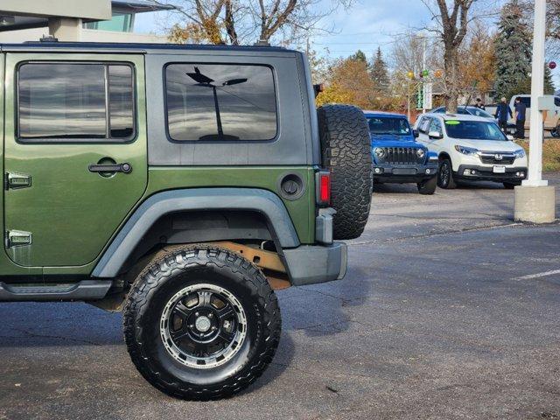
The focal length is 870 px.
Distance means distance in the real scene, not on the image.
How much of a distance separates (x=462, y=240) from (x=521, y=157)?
903 cm

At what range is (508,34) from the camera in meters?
77.2

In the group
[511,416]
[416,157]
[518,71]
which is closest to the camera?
[511,416]

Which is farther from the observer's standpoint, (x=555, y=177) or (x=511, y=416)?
(x=555, y=177)

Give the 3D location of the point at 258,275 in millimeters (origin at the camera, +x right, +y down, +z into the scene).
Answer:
(-123, 375, 4992)

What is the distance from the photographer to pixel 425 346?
6.32m

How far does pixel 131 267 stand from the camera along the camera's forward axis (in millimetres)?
5332

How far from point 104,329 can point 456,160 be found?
1502 centimetres

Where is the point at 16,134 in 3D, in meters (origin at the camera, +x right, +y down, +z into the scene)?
(-1.50, -0.43, 4.94)

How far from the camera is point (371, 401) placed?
5008mm

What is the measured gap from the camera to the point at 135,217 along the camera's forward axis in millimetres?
4969

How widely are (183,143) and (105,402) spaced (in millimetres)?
1551

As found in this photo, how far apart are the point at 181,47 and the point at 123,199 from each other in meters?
0.96

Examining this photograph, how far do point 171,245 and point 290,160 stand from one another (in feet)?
3.06

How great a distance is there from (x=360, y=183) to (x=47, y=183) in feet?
6.24

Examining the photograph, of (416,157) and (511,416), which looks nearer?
(511,416)

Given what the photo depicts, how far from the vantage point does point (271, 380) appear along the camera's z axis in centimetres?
544

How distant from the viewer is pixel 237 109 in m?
5.15

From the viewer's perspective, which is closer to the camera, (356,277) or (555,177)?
(356,277)

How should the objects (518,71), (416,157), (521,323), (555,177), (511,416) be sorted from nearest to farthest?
(511,416), (521,323), (416,157), (555,177), (518,71)

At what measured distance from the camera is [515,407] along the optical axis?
4906 millimetres

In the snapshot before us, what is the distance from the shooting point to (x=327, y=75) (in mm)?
36906

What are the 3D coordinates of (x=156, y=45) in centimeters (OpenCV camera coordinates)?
(-73, -96, 510)
